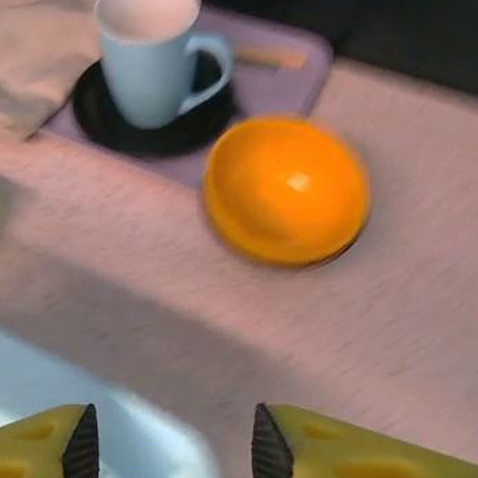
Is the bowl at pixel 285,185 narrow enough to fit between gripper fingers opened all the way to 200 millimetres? yes
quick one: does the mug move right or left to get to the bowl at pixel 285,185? right
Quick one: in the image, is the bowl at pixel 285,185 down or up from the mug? down
